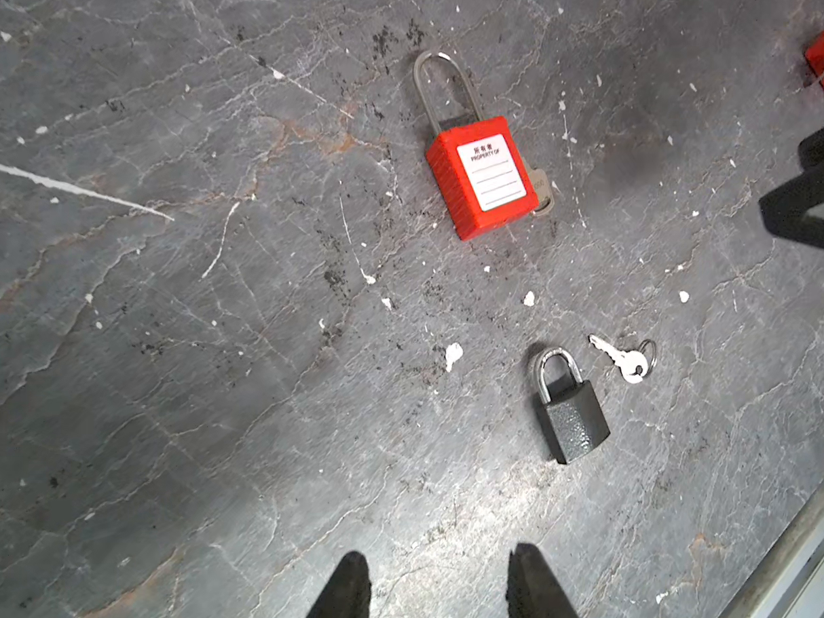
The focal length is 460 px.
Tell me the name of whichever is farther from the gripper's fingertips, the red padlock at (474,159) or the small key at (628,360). The small key
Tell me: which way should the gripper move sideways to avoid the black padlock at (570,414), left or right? Left
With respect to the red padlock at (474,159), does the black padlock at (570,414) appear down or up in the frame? Down
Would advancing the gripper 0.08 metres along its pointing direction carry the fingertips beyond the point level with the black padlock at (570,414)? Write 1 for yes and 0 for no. 0
